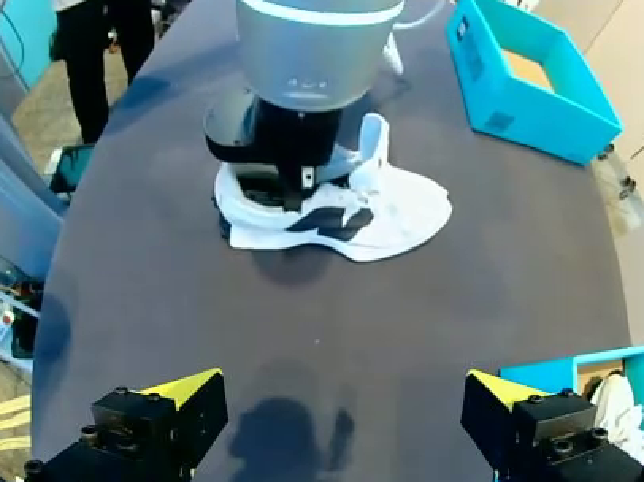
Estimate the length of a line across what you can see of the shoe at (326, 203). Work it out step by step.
Physical span ≈ 24.4 cm
Endpoints: (227, 238), (413, 174)
Span in pixels = √((413 - 227)² + (238 - 174)²) = 197 px
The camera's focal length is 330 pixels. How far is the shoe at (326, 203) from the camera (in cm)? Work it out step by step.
Depth = focal length × physical span / span in pixels = 330 × 24.4 / 197 = 40.9 cm
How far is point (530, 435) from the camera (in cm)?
6.3
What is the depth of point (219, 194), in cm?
33.4
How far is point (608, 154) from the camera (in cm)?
185.3
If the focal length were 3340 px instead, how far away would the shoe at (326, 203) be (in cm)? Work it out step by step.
Depth = focal length × physical span / span in pixels = 3340 × 24.4 / 197 = 413.7 cm
